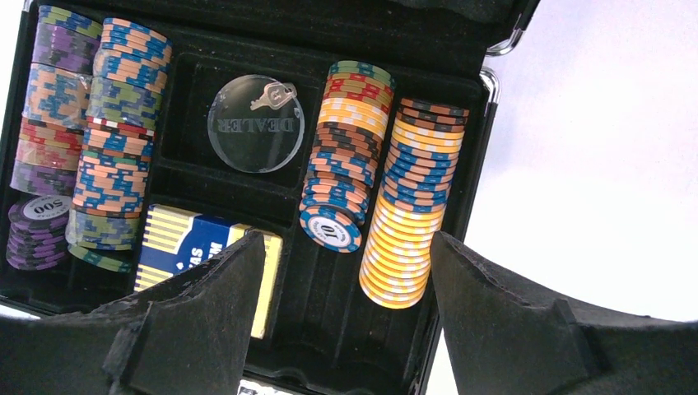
remaining fingertip advance to the yellow disc @ (427, 147)? -> 2.3 inches.
For the next grasp on the yellow disc @ (427, 147), shift left or shift right? -> For the yellow disc @ (427, 147), it's right.
